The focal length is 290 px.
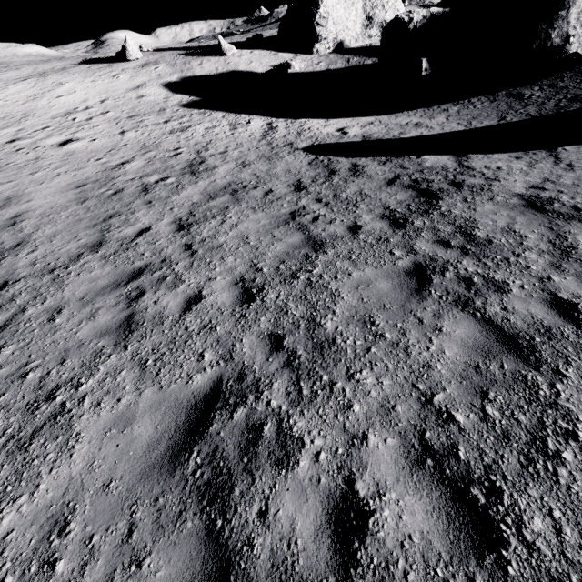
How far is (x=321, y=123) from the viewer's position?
18703 millimetres

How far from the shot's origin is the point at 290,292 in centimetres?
527

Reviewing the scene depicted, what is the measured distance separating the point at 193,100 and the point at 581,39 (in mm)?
24606

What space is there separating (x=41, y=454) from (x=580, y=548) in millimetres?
5181

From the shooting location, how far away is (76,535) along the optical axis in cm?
269

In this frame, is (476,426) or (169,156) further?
(169,156)

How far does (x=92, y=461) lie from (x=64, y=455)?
40cm

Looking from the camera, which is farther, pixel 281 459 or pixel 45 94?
pixel 45 94

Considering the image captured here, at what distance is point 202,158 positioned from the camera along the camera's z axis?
45.3 ft

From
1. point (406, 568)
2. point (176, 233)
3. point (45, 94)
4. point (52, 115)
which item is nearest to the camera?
point (406, 568)

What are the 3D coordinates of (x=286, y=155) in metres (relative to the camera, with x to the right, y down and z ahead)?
(-0.19, -6.35, 13.59)

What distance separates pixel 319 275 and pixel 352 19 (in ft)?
125

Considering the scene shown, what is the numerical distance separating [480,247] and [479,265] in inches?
26.6

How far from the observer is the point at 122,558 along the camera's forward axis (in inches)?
99.1

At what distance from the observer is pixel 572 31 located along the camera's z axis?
621 inches

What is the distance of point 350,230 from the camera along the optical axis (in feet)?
22.9

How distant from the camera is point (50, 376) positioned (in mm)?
4301

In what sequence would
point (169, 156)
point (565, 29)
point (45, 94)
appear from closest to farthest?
point (169, 156) < point (565, 29) < point (45, 94)

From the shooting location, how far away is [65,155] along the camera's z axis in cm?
1470

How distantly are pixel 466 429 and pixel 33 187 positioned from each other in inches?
628

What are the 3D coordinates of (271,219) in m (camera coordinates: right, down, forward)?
(-0.54, -1.97, 8.02)

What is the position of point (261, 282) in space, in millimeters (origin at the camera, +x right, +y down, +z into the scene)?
(-575, -168, 5660)

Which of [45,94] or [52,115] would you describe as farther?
[45,94]
